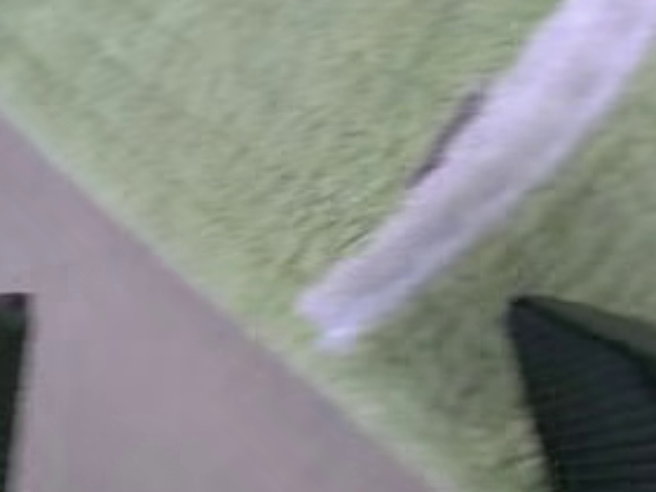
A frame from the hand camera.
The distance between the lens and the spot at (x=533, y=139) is 122mm.
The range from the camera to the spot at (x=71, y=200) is 177mm.
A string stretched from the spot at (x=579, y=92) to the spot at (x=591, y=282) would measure 24mm.
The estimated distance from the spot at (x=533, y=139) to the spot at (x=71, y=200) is 94mm.
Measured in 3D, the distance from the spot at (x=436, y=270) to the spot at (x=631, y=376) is 47mm.
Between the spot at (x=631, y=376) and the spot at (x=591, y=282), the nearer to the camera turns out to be the spot at (x=631, y=376).
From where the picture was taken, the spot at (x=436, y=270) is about 126mm away.
